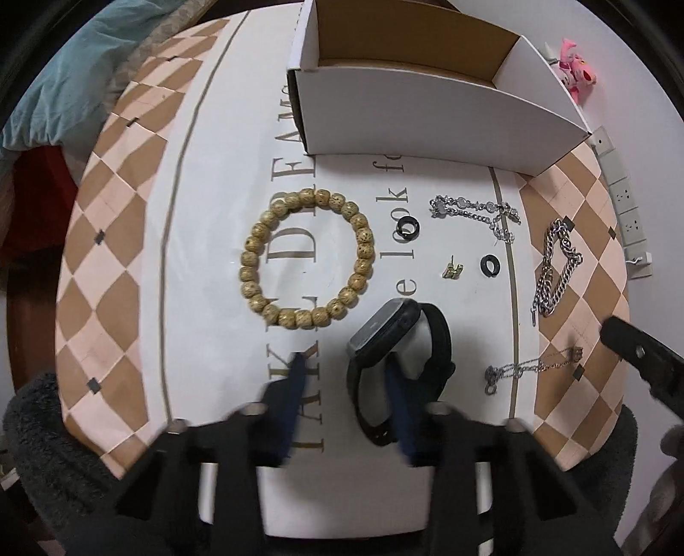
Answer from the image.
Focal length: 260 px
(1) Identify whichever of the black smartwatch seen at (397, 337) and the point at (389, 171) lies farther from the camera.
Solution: the point at (389, 171)
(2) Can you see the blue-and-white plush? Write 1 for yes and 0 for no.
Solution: 0
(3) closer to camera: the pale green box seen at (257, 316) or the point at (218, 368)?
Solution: pale green box not found
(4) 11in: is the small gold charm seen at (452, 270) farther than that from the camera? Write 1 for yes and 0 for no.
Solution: 0
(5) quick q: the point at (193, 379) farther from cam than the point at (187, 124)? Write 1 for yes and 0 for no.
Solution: 0
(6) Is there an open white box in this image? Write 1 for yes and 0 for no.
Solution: 1
